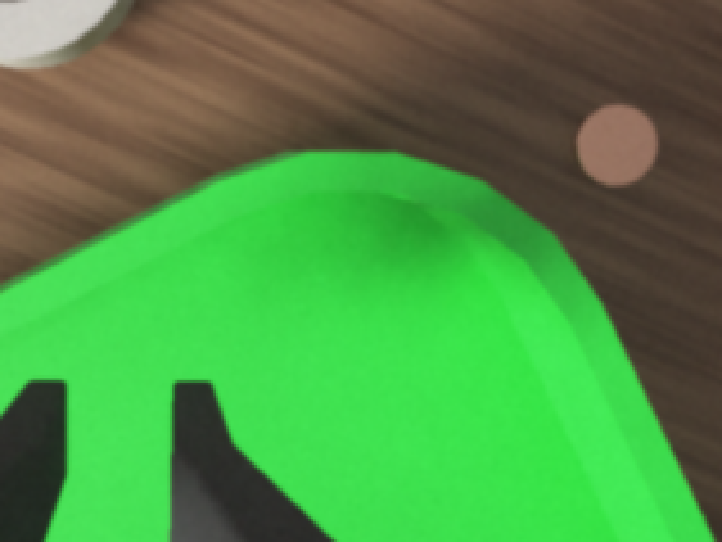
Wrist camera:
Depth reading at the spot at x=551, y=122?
18.9 centimeters
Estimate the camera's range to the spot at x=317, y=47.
17.5 centimeters
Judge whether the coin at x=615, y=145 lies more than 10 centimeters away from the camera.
Yes
